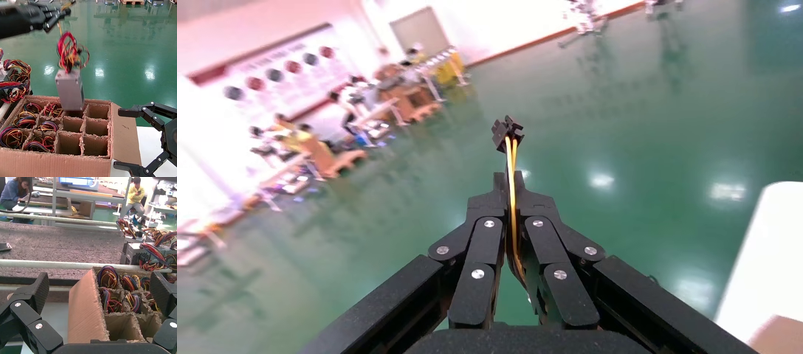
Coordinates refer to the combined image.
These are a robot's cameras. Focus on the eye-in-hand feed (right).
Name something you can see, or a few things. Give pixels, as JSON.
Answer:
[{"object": "black connector", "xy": [505, 133]}]

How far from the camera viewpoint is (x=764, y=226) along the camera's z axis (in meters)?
0.738
